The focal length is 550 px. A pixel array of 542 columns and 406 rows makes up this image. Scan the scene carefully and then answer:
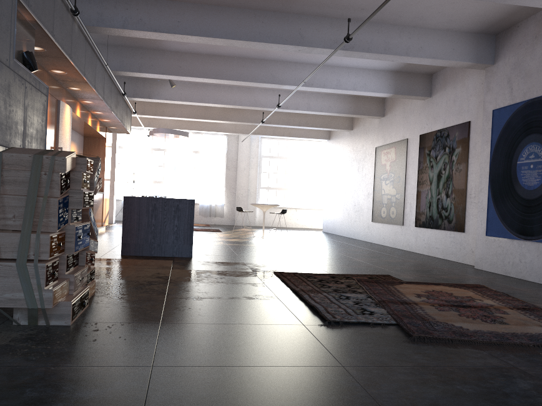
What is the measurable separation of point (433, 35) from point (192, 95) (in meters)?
6.97

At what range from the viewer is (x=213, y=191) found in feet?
74.4

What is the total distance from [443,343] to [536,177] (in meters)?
5.05

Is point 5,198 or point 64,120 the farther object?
point 64,120

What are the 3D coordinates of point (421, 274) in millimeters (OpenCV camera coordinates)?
(2233, 1068, 8181)

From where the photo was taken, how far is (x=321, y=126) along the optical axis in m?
17.8

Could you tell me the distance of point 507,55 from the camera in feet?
29.3

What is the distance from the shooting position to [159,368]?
3035mm

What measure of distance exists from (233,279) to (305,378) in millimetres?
3787

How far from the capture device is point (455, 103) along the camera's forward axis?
11067mm

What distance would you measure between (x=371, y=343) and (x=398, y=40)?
21.4ft

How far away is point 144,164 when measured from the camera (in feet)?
73.5

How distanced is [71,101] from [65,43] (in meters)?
3.03

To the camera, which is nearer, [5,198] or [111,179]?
[5,198]

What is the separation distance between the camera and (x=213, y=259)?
901cm

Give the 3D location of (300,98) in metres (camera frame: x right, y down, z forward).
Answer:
(0.79, -2.77, 14.73)

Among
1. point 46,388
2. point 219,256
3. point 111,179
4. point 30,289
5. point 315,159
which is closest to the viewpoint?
point 46,388

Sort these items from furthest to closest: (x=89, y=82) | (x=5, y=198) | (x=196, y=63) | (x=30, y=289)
(x=196, y=63), (x=89, y=82), (x=5, y=198), (x=30, y=289)

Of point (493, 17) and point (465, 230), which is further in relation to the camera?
point (465, 230)

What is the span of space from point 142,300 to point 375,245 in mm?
10170

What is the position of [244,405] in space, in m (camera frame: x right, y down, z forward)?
(-0.12, 0.94, 2.54)

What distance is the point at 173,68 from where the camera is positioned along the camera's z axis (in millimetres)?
11349

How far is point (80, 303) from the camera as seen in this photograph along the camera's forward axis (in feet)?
14.1
